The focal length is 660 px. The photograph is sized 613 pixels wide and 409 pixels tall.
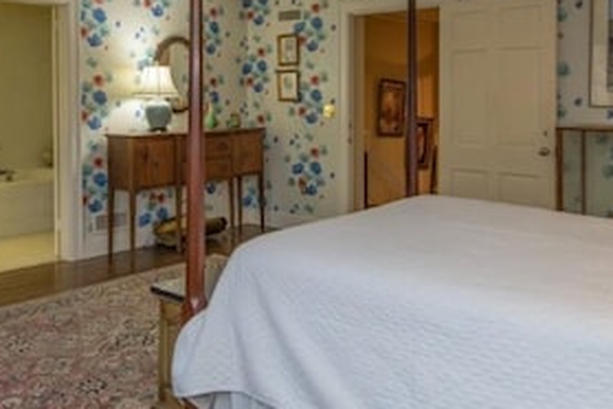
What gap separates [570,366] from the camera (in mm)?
1514

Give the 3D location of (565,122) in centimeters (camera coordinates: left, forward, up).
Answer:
(-180, 474, 60)

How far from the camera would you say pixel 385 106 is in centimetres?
688

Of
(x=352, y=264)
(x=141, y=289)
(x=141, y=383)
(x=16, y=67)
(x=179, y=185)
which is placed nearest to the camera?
(x=352, y=264)

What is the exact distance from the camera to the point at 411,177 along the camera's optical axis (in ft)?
10.9

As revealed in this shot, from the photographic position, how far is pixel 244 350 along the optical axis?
2050 millimetres

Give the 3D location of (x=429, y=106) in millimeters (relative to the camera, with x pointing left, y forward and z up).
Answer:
(-1389, 7608, 1149)

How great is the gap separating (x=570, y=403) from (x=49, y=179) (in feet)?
19.1

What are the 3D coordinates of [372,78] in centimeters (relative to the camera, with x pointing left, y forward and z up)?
(-65, 661, 130)

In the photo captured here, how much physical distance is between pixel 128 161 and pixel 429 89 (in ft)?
12.9

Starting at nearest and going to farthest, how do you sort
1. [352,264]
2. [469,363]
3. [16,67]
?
[469,363] → [352,264] → [16,67]

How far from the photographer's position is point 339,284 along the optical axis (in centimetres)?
188

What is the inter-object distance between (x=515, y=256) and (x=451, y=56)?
3.16m

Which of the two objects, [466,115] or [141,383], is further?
[466,115]

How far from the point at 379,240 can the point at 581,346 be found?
0.84 m

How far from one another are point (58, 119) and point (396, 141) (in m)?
3.59

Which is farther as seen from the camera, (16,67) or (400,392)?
(16,67)

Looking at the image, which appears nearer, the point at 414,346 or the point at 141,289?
the point at 414,346

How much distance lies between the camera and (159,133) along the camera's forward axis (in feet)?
17.5

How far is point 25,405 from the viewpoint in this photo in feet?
8.96

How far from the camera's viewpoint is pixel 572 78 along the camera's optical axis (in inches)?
186

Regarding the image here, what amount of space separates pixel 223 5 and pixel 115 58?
4.54 feet

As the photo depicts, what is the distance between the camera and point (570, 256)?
2.13m
